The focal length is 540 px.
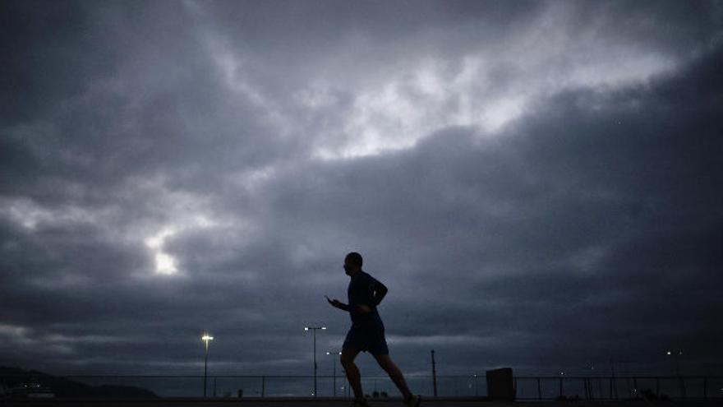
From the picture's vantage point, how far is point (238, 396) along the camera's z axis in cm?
2855

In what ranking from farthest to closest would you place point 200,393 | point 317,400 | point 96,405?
point 200,393, point 317,400, point 96,405

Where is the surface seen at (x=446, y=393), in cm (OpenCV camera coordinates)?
(517, 1154, 3259)

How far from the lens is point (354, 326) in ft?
20.3

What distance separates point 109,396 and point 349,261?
24.4 metres

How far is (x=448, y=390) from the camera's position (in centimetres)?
3266

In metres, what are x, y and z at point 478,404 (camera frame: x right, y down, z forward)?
(2.32, 3.98, 10.61)

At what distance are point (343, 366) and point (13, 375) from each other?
24322 millimetres

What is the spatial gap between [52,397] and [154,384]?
487 cm

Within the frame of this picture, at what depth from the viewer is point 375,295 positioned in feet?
20.7

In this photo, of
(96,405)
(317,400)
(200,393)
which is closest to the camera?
(96,405)

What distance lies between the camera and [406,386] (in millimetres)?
5988

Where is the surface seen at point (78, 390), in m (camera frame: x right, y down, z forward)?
(-14.04, 9.29, 26.58)

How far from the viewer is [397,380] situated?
238 inches

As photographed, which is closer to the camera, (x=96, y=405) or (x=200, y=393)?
(x=96, y=405)

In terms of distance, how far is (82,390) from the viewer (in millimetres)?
27125

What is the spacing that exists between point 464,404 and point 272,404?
15.3 ft

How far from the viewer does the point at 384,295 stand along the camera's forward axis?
6.27 meters

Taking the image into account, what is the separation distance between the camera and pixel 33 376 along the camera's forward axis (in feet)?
77.3

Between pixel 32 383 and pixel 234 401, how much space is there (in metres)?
14.2

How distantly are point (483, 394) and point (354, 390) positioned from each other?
23694 millimetres

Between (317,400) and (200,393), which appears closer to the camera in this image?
(317,400)
